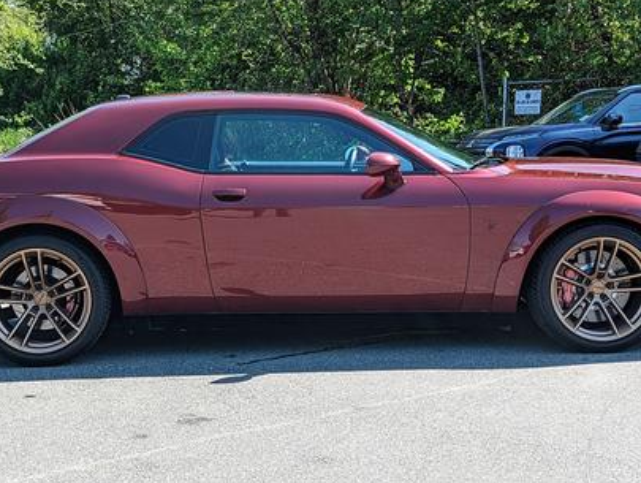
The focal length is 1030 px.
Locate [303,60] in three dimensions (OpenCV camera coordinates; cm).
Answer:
(-38, -394, 2270)

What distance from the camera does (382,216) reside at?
5.47 metres

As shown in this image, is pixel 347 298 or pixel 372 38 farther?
pixel 372 38

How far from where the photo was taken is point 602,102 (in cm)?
1494

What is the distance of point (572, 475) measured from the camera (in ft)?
12.5

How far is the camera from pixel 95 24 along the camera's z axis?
36576mm

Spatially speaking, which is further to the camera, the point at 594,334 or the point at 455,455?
the point at 594,334

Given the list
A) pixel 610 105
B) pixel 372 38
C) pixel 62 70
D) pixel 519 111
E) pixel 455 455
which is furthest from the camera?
pixel 62 70

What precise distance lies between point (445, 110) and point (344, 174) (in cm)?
1883

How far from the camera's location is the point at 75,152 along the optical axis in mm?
5631

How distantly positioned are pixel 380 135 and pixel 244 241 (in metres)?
0.94

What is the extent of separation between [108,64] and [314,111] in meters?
31.3

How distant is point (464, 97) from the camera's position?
78.8ft

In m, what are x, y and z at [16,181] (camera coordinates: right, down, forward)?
(-1.62, -0.32, 5.48)

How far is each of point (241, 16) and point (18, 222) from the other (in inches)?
690

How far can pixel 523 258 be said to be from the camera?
554 centimetres

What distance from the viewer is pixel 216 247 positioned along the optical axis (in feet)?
18.0

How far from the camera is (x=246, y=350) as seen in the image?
5858mm

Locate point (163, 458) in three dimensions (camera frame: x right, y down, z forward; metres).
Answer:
(-0.62, 0.86, 4.05)

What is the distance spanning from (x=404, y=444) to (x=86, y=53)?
34151 millimetres

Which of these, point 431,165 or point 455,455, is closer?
point 455,455

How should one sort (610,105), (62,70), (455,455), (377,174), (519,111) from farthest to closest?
(62,70) > (519,111) > (610,105) > (377,174) > (455,455)

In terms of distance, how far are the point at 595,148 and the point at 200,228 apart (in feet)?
32.4
